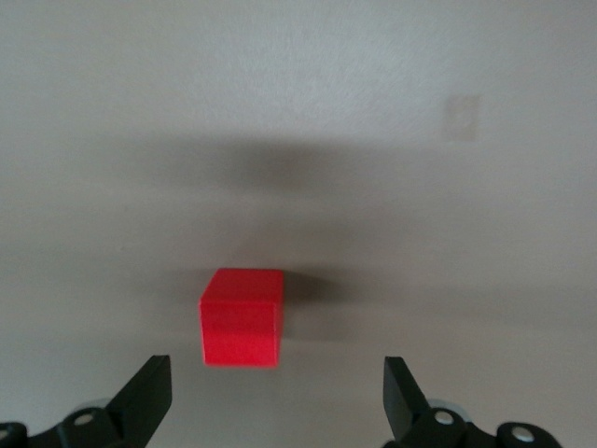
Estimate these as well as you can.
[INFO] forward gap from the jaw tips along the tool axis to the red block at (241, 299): 6.6 centimetres.
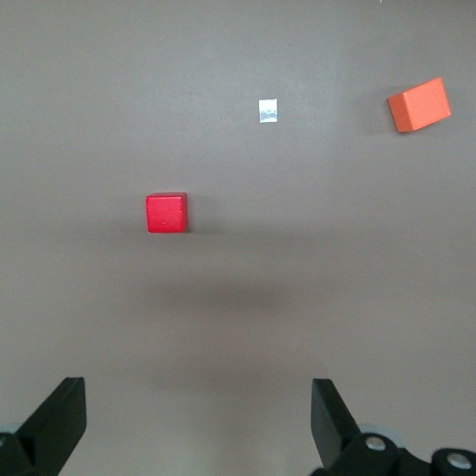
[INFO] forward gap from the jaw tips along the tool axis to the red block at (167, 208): 35.0 centimetres.
